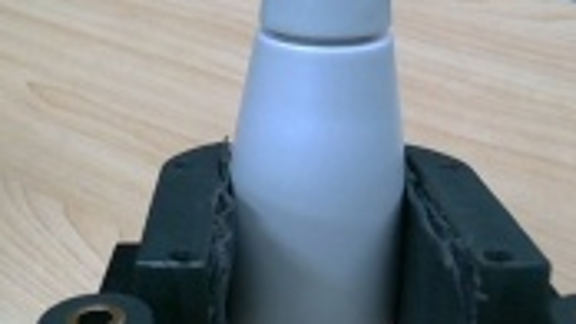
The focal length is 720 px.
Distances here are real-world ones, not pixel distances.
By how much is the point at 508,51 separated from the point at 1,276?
25.4 centimetres

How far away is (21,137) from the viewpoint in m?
0.326

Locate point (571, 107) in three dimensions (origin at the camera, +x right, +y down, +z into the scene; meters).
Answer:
(0.126, -0.024, 0.328)

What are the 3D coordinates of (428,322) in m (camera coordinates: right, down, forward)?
(0.017, 0.019, 0.088)

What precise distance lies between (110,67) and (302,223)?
0.951 feet

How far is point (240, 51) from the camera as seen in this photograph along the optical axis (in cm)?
36.5

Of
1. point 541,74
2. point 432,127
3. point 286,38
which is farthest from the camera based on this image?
point 541,74

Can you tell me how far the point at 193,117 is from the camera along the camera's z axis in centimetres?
33.2

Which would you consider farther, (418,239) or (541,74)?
(541,74)

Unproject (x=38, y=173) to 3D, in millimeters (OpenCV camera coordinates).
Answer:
(-110, 5, 309)

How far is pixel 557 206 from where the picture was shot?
28.8 cm

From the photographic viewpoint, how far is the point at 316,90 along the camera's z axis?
86 mm

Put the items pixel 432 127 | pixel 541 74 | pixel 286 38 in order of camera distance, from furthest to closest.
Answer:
pixel 541 74
pixel 432 127
pixel 286 38

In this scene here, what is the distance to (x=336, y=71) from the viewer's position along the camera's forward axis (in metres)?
0.086

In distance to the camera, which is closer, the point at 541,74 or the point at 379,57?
the point at 379,57

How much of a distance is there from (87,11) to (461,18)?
20.3 cm

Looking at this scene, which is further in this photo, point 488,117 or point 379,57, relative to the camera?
point 488,117

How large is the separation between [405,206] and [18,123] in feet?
0.908

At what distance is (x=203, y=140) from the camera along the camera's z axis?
1.052 feet

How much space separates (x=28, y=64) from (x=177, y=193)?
12.00 inches

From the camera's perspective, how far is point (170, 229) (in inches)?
3.18

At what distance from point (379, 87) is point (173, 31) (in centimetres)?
30.5

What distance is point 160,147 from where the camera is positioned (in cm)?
31.9
